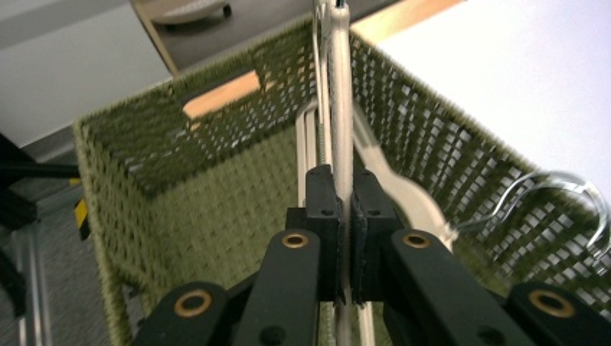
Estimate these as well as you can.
Pixel [179, 42] is it farther from camera than pixel [33, 154]?
Yes.
Estimate depth: pixel [52, 227]. Use mm.
Approximately 1092 mm.
Which has the lower depth value, pixel [170, 215] or pixel [262, 22]?
Pixel [170, 215].
For pixel [592, 78] and pixel [310, 205], whose distance to the camera is larger?
Pixel [592, 78].
